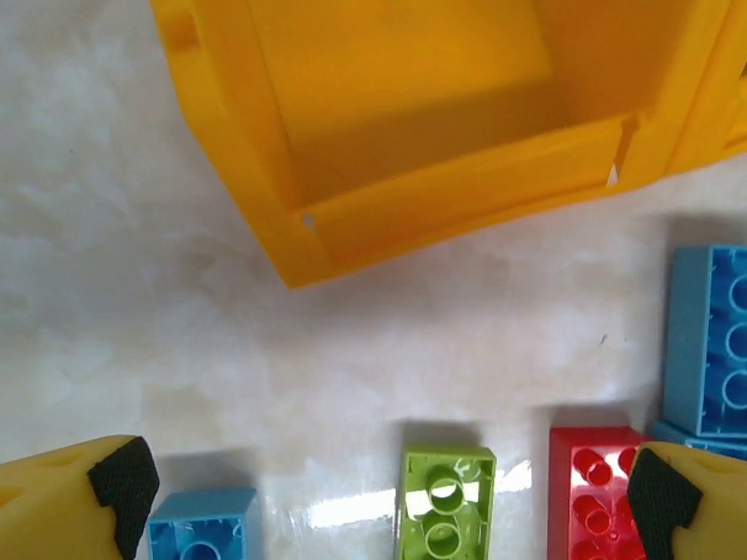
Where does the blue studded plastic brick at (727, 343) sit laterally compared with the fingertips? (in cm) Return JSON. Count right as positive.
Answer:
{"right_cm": 11.4}
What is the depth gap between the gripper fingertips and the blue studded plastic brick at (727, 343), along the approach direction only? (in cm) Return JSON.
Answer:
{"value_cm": 6.9}
